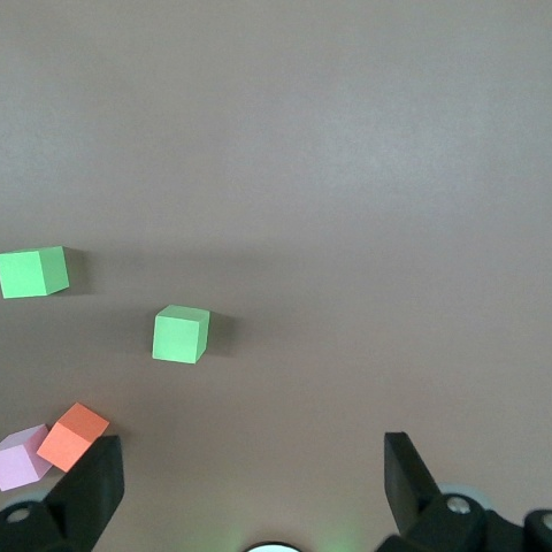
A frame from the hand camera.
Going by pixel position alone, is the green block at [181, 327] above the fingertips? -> Yes.
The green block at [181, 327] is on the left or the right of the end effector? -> Left.
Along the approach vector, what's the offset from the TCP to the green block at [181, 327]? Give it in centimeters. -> 41.4cm.
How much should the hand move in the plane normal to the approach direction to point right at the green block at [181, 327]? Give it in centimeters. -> 12.0cm left and 5.3cm down.
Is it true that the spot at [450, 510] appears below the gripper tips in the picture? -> Yes.
